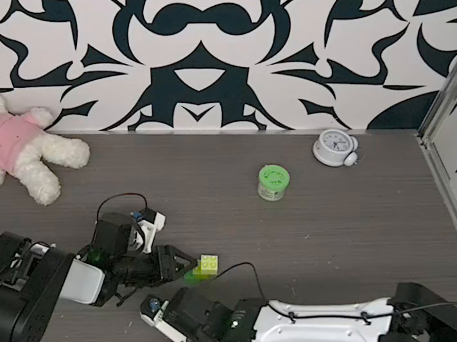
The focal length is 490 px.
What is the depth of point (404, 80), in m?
1.156
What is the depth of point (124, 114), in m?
1.234
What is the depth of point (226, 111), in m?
1.228
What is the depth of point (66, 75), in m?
1.143
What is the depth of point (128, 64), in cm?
112.3
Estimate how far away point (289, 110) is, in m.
1.227
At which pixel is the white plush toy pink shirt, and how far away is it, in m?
(10, 142), 1.080 m
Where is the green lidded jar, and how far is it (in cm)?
(273, 179), 108.0 cm
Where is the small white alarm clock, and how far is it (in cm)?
(336, 147), 115.6 cm
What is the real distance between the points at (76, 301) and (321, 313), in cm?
33.7
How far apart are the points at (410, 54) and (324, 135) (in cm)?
25.9
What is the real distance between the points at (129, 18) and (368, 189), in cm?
66.6
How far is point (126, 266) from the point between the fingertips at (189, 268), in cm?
16.0
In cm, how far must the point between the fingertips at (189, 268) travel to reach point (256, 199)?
24.8
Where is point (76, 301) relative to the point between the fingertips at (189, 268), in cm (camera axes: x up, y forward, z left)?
0.1, -27.3, 16.8
